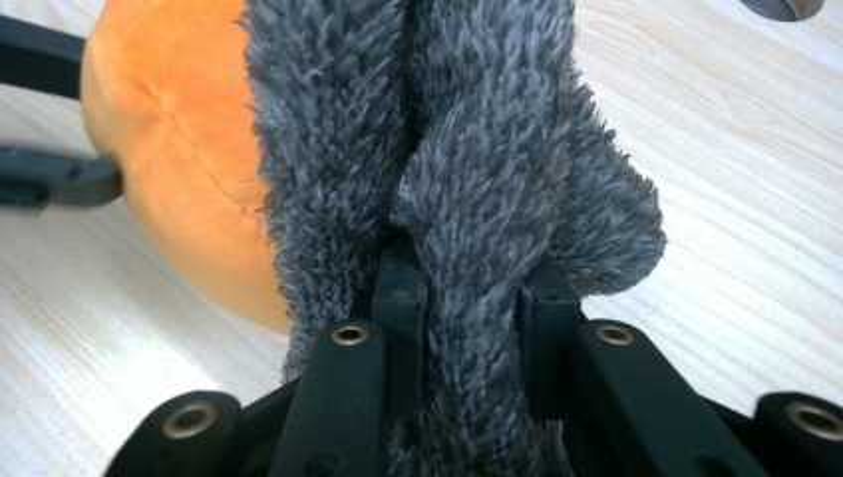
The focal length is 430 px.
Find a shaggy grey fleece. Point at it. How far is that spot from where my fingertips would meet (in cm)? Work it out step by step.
Where the fingertips would meet: pixel (455, 263), depth ≈ 11.2 cm
Shaggy grey fleece: pixel (434, 134), depth ≈ 7.3 cm
Ahead = object depth - fingertip depth = 7.3 - 11.2 = -3.9 cm
Right of the fingertips ≈ -0.7 cm
Down from the fingertips ≈ -2.4 cm
Straight-line distance = √(ahead² + right² + down²) = √((-3.9)² + (-0.7)² + (-2.4)²) = 4.6 cm
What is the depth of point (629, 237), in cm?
9.3
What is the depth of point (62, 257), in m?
0.187
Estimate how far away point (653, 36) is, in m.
0.232
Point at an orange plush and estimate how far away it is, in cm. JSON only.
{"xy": [166, 86], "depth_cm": 8.9}
